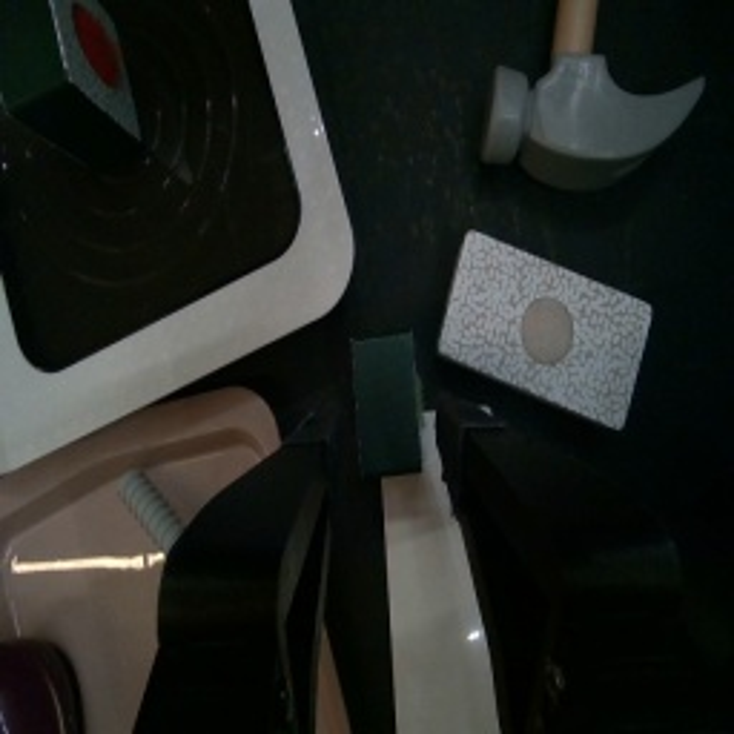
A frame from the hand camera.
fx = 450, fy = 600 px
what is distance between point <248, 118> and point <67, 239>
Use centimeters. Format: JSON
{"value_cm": 7.6}

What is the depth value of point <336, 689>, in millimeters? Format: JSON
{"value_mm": 175}

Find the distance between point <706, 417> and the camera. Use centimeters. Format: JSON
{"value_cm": 17.6}

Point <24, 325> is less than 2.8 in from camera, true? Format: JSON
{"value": false}

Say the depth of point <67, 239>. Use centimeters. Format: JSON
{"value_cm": 16.6}

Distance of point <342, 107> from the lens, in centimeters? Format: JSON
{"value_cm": 18.8}

